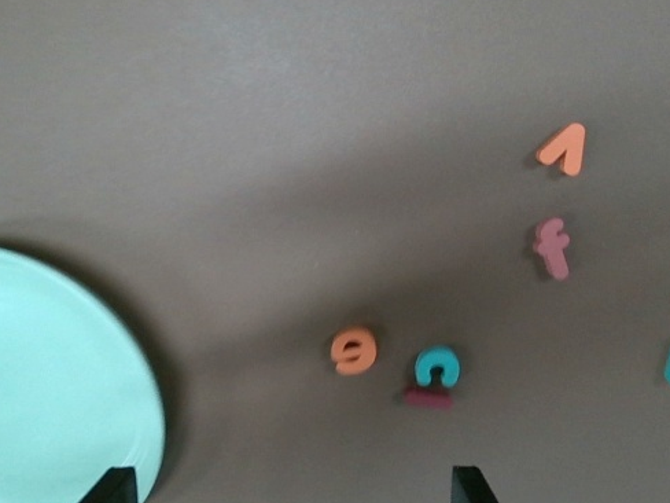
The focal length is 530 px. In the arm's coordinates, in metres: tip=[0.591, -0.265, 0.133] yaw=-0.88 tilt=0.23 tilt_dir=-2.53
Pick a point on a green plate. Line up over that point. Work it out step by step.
Green plate: pixel (10, 395)
Going straight down, the gripper lands at: (315, 309)
Error right in the image: about -0.180 m
Error up in the image: about -0.050 m
Image right, in the arm's axes = (cos(yaw), sin(yaw)) = (cos(-0.88), sin(-0.88)) = (0.637, -0.771)
Image up, in the arm's axes = (-sin(yaw), cos(yaw)) = (0.771, 0.637)
Move = error right * image right + error up * image up = -0.180 * (0.637, -0.771) + (-0.050) * (0.771, 0.637) = (-0.153, 0.107) m
Goal = tip + move = (0.591, -0.265) + (-0.153, 0.107) = (0.438, -0.158) m
Length of the move = sqrt((-0.153)^2 + 0.107^2) = 0.187 m
Lined up already (within 0.02 m)? 0.187 >= 0.02, so no
